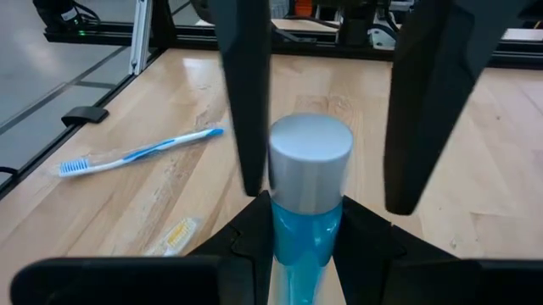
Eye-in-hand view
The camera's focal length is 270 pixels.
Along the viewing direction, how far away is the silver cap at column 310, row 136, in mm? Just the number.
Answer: 74
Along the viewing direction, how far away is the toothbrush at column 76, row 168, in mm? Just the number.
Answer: 303
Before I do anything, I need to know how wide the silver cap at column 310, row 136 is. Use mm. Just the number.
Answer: 21
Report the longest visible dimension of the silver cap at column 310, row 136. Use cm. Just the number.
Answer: 2.9
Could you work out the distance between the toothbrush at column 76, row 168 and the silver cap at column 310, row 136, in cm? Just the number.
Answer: 32.5
